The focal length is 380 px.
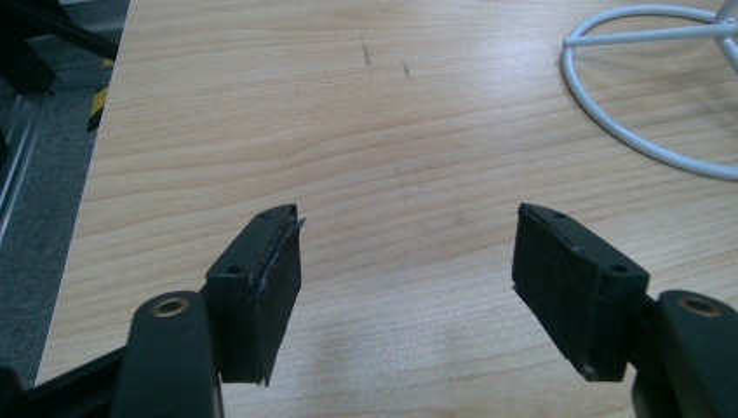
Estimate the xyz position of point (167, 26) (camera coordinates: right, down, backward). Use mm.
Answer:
(-132, -120, -246)

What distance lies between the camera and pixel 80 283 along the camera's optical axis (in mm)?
153

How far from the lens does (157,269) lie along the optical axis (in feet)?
0.51

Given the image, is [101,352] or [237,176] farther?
[237,176]

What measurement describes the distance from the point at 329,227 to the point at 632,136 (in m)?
0.15

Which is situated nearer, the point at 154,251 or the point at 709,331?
the point at 709,331

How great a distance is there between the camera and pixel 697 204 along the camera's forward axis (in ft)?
0.54

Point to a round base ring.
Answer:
(643, 96)

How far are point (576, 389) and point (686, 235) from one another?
86 mm

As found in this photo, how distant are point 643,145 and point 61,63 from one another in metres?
1.59

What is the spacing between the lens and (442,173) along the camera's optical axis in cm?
17.8

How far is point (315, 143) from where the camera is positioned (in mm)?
190

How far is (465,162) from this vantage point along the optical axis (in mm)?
181

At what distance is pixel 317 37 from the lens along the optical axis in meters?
0.24

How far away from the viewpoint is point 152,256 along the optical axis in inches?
6.25

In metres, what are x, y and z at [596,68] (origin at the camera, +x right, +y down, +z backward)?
(0.130, -0.080, -0.215)

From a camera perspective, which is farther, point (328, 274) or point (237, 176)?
point (237, 176)
